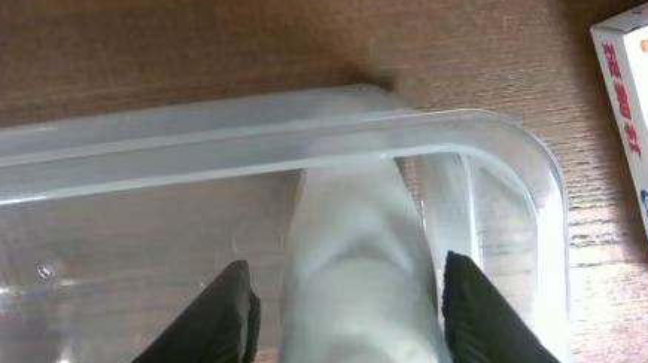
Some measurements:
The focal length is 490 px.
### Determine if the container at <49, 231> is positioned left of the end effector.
Yes

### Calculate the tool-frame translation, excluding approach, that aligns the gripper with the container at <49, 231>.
11.2 centimetres to the left; 5.4 centimetres down

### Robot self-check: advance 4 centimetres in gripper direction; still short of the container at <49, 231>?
Yes

